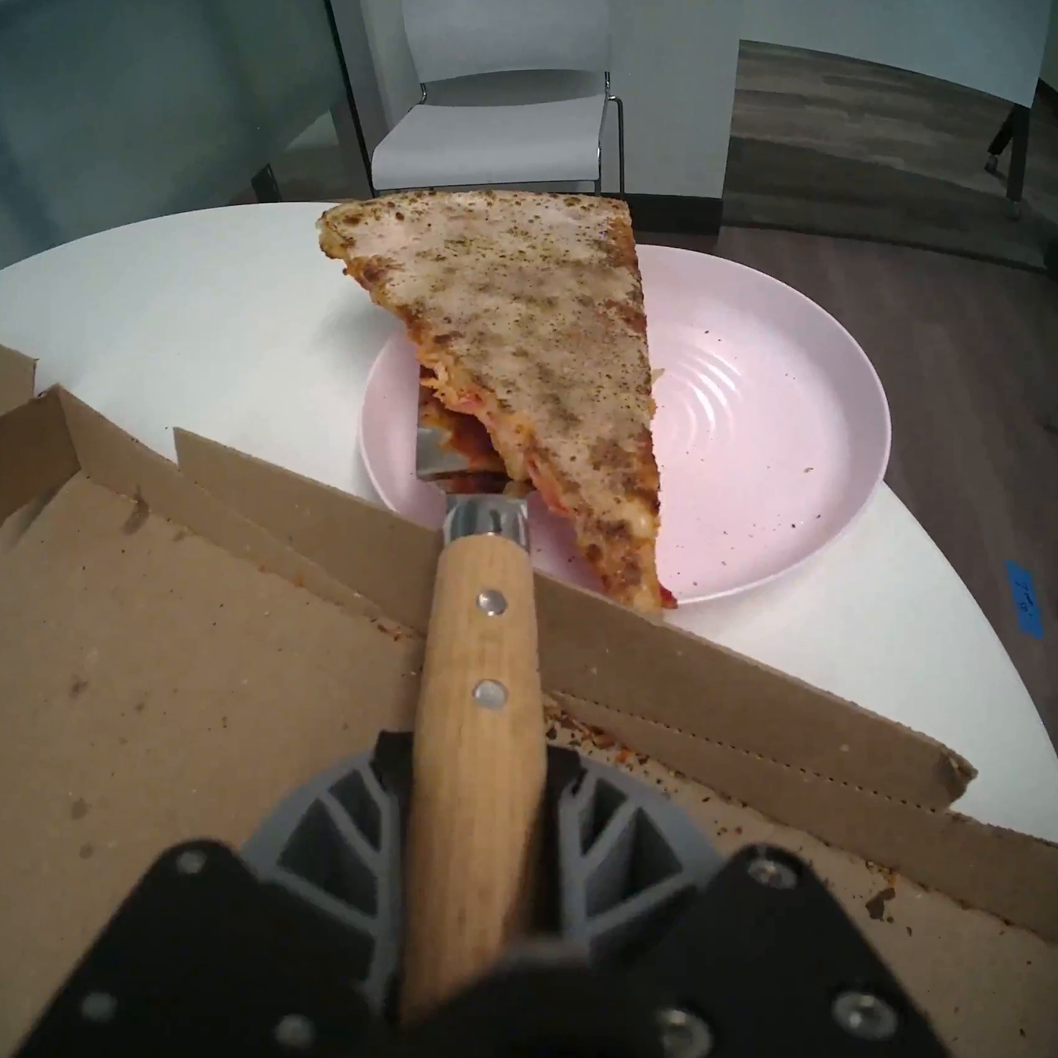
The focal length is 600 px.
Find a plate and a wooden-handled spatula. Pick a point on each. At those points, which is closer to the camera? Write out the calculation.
Plate: pixel (768, 422), depth ≈ 21.7 cm
Wooden-handled spatula: pixel (474, 644), depth ≈ 13.0 cm
Comparison: 13.0 < 21.7
Closer to the camera: wooden-handled spatula
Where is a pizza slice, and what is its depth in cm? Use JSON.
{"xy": [520, 315], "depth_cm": 21.1}
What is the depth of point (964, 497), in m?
1.055
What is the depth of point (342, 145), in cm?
156.2
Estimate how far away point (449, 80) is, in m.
1.303
